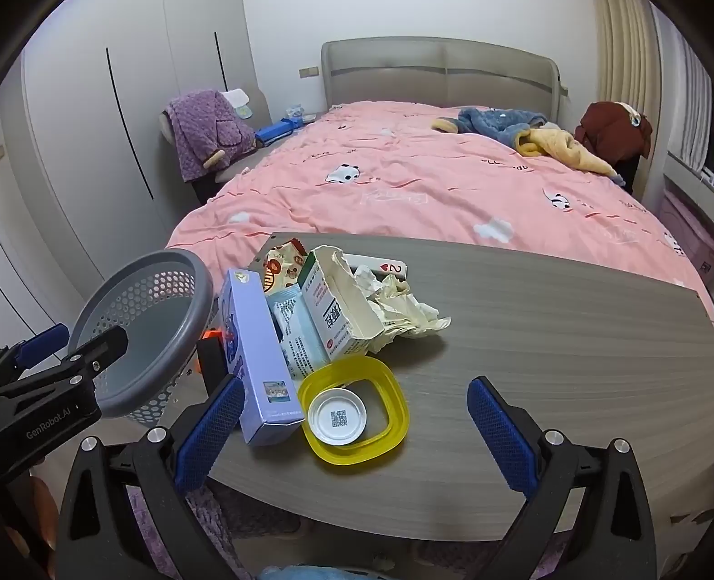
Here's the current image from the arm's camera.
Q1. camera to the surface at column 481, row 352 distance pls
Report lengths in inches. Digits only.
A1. 8.8

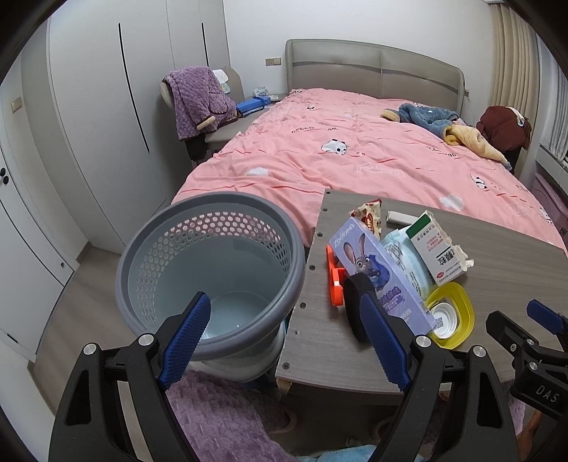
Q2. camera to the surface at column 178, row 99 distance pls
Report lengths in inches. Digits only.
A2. 36.8

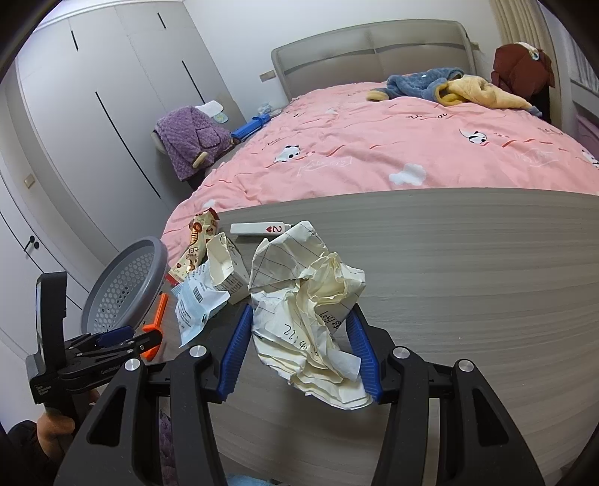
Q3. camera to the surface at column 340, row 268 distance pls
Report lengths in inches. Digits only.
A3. 4.4

